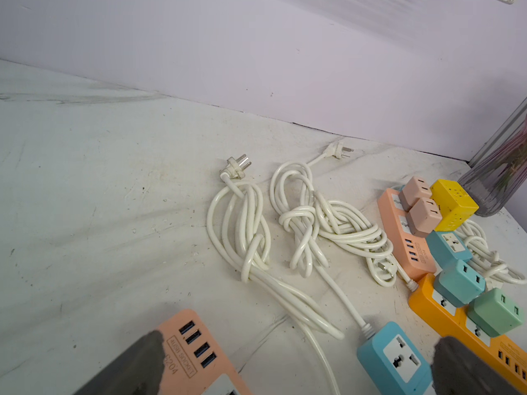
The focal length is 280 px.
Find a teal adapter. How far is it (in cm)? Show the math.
Pixel: (459, 283)
Edge pixels: (446, 299), (472, 268)
Size in the image = sqrt((472 - 446)^2 + (299 - 268)^2) = 40 px
Actual size ≈ 5.1 cm
Depth = focal length * actual size / size in the image = 280 * 5.1 / 40 = 35.7 cm
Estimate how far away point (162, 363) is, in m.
0.10
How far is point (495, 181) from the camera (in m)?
0.61
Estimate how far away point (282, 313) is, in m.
0.31
